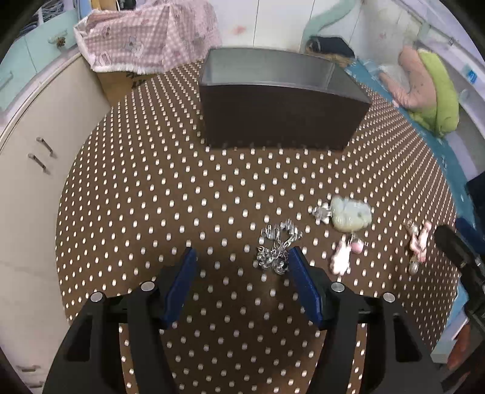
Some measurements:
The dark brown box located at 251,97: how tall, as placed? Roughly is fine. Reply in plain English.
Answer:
It's 0.07m tall.
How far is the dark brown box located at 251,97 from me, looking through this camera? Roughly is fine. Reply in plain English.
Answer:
That's 0.12m.
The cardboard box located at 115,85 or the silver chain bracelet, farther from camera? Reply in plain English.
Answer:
The cardboard box lies farther out.
